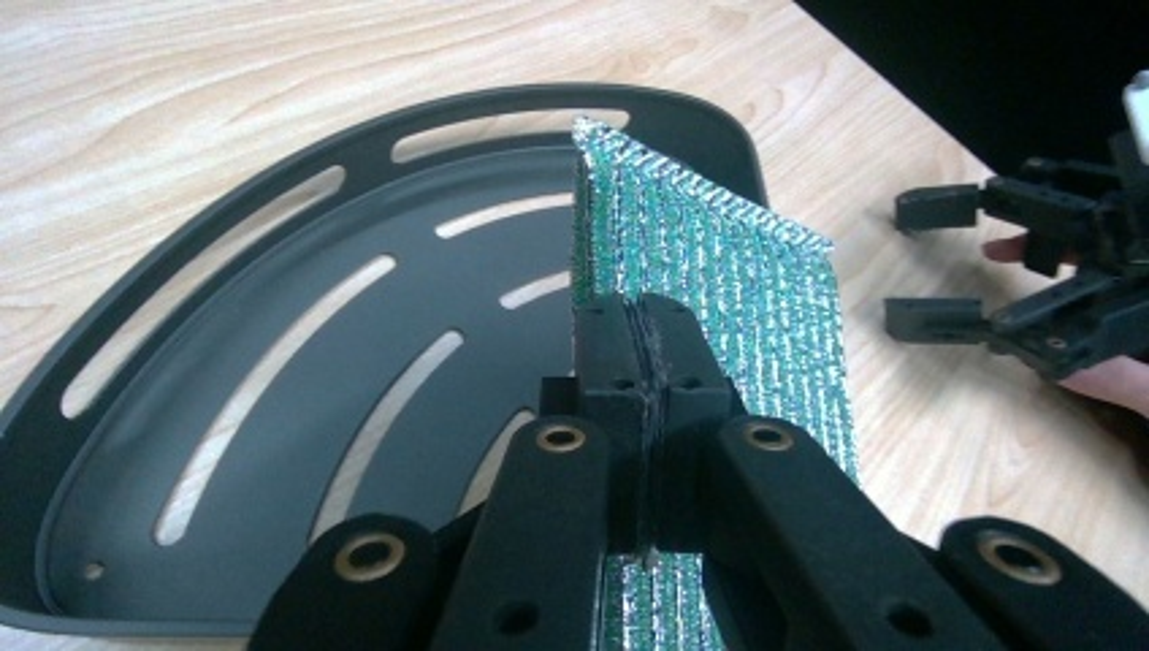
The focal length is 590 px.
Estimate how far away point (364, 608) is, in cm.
5.1
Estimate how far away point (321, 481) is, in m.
0.182
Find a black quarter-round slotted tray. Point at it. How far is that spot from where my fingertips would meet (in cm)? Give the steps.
Where the fingertips would meet: at (624, 365), depth ≈ 11.4 cm
Black quarter-round slotted tray: at (93, 579), depth ≈ 15.3 cm
Forward = object depth - fingertip depth = 15.3 - 11.4 = 3.9 cm
Right of the fingertips ≈ -13.6 cm
Down from the fingertips ≈ 5.9 cm
Straight-line distance = √(forward² + right² + down²) = √(3.9² + (-13.6)² + 5.9²) = 15.3 cm
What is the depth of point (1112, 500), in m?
0.283
